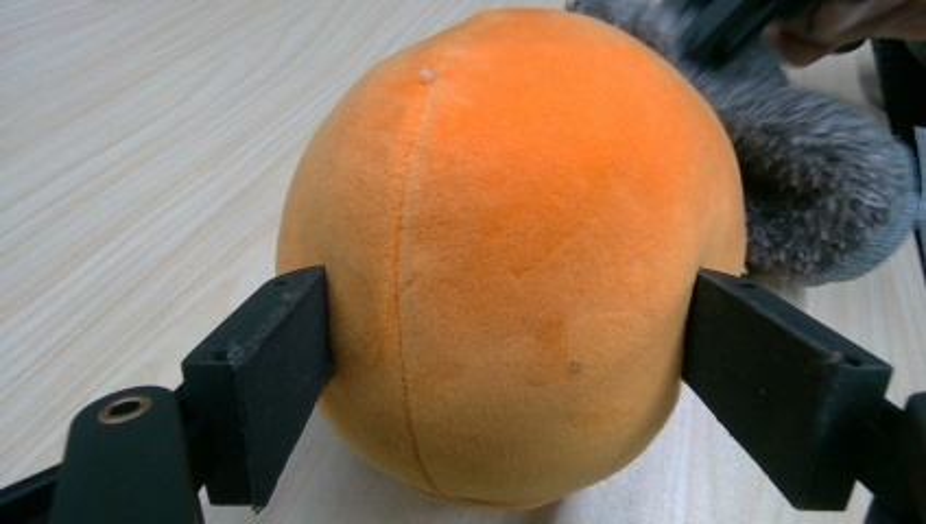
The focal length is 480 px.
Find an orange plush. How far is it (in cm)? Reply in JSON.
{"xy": [512, 212], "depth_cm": 7.8}
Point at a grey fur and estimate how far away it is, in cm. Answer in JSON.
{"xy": [828, 169], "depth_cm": 15.2}
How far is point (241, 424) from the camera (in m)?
0.063
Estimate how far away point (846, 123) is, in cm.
15.2
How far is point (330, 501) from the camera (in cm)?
13.9
